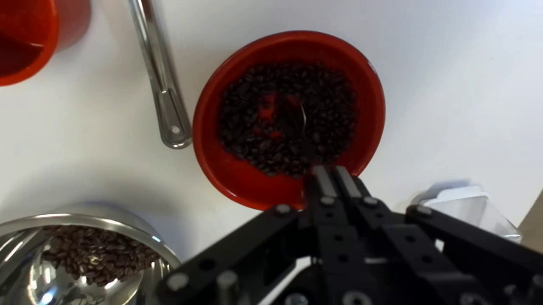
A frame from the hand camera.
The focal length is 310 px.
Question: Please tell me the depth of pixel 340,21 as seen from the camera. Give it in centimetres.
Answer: 27.5 centimetres.

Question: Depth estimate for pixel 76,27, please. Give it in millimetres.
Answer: 229 millimetres.

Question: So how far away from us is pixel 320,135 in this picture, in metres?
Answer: 0.286 metres.

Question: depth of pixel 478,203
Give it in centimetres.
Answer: 39.4 centimetres.

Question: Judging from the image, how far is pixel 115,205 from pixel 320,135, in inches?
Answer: 8.7 inches.

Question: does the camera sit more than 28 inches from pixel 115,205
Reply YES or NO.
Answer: NO.

